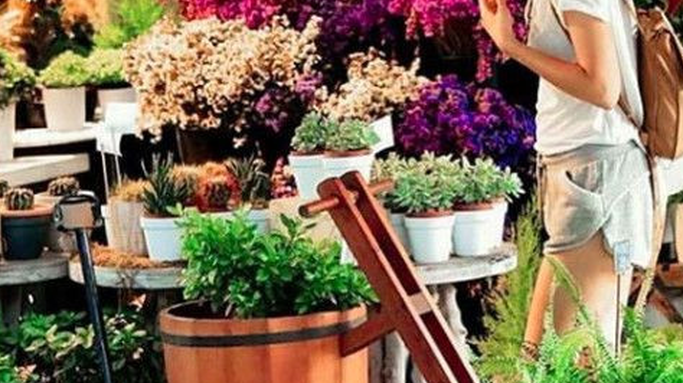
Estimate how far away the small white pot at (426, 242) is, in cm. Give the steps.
Opposite edges: (429, 216), (429, 264)
Actual size ≈ 10.9 cm
Size in pixels = 264 − 216 = 48 px
Focal length ≈ 3700 px
Distance from the camera = focal length × actual size / size in pixels = 3700 × 10.9 / 48 = 840.2 cm
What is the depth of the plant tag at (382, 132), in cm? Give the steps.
Opposite edges: (381, 117), (384, 151)
Actual size ≈ 8.2 cm
Size in pixels = √((384 − 381)² + (151 − 117)²) = 34 px
Distance from the camera = focal length × actual size / size in pixels = 3700 × 8.2 / 34 = 892.4 cm
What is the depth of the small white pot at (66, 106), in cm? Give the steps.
Opposite edges: (63, 87), (63, 131)
Actual size ≈ 15.2 cm
Size in pixels = 131 − 87 = 44 px
Distance from the camera = focal length × actual size / size in pixels = 3700 × 15.2 / 44 = 1278.2 cm
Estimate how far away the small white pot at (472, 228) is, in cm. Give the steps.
Opposite edges: (474, 208), (474, 257)
Actual size ≈ 11.2 cm
Size in pixels = 257 − 208 = 49 px
Distance from the camera = focal length × actual size / size in pixels = 3700 × 11.2 / 49 = 845.7 cm
